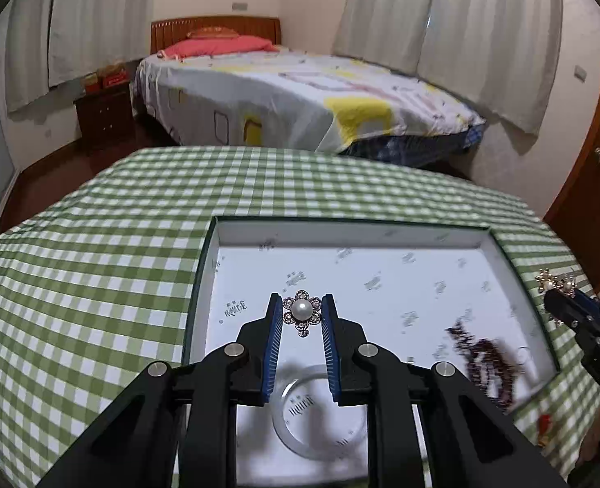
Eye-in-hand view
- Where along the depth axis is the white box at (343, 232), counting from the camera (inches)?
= 9.5
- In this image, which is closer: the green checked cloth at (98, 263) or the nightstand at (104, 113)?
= green checked cloth
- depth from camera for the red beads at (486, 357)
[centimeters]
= 16.9
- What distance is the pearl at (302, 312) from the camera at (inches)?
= 4.8
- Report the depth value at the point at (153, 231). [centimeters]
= 24.2
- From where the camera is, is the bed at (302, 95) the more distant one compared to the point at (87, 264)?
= Yep.
